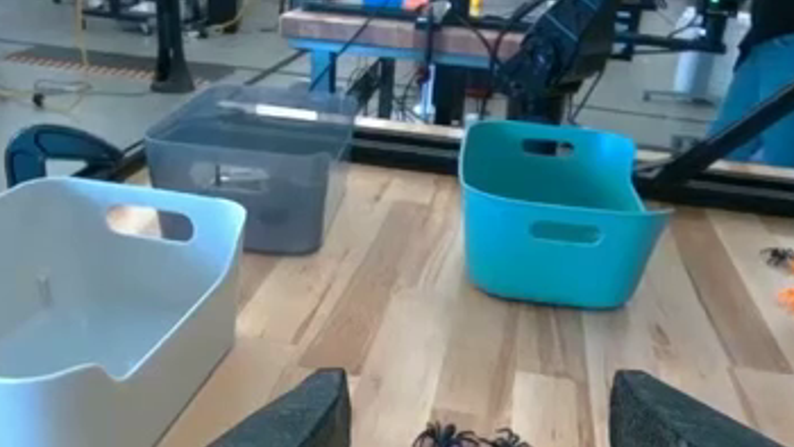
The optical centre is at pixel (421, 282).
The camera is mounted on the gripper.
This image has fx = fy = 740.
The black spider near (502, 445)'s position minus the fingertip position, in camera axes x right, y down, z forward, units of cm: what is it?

[3.1, 6.4, 26.4]

